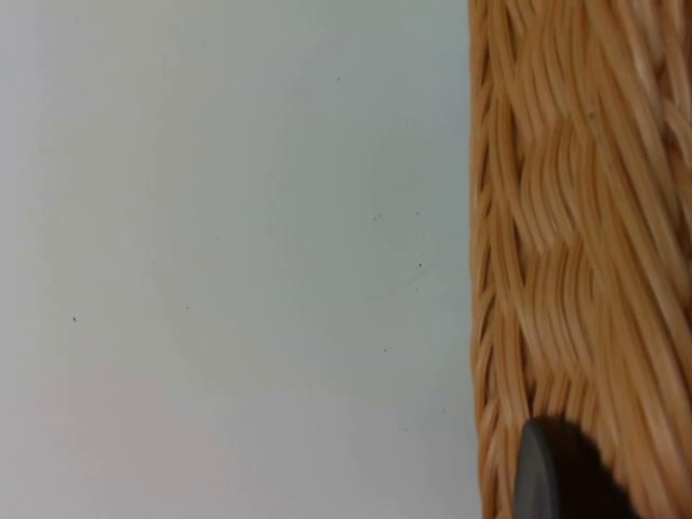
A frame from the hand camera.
Where along the depth axis is the point at (122, 90), counting from the camera, in cm? -> 23.8
Where along the depth axis is the point at (287, 156), counting from the camera, in cm? -> 25.6
Where along the depth axis is the point at (97, 376), counting from the camera, in cm? -> 22.5
Where along the depth axis is the point at (398, 331), counting from the camera, in cm? -> 25.5
Where along the depth axis is the point at (103, 296), counting from the camera, in cm? -> 22.8
Where along the depth axis is the point at (380, 98), counting from the camera, in cm? -> 26.3
